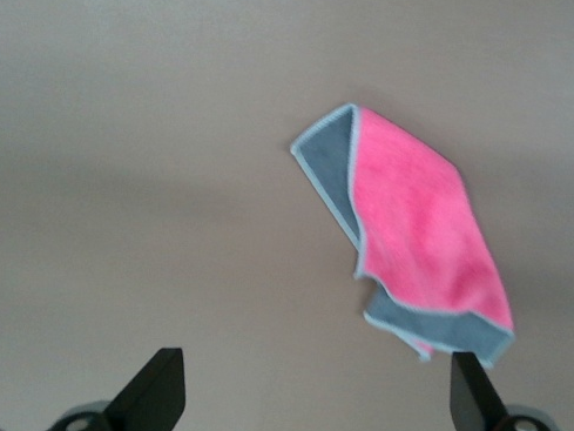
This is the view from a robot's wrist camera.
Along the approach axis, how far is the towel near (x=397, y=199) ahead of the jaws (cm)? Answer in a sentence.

Along the tool axis, the towel near (x=397, y=199) sits beyond the tool tip by 22.9 cm.

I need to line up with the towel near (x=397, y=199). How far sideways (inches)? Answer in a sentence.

The horizontal offset in the image from the tool tip to the towel near (x=397, y=199) is 2.0 in right.

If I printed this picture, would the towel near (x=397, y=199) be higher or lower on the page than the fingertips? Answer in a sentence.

The towel near (x=397, y=199) is higher in the picture.

